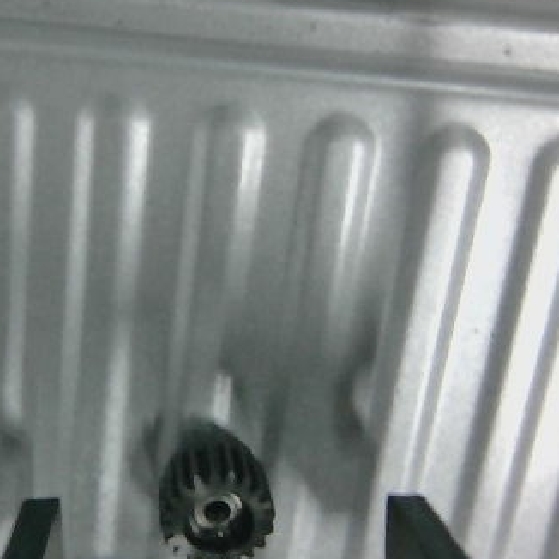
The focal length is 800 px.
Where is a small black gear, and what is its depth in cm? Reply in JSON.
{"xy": [215, 489], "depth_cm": 14.6}
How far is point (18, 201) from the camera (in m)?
0.14
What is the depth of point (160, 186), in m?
0.14
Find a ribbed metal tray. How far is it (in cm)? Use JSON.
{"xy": [359, 206], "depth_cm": 14.3}
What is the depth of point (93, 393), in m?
0.15
